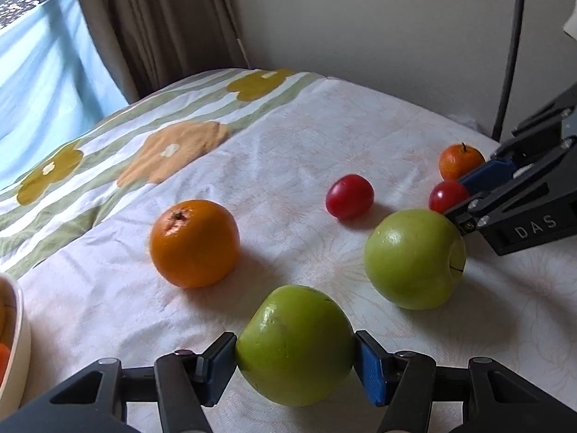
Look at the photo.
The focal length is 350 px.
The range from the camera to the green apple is 120 mm.
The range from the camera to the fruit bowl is 171 mm.
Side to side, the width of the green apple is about 43 mm.
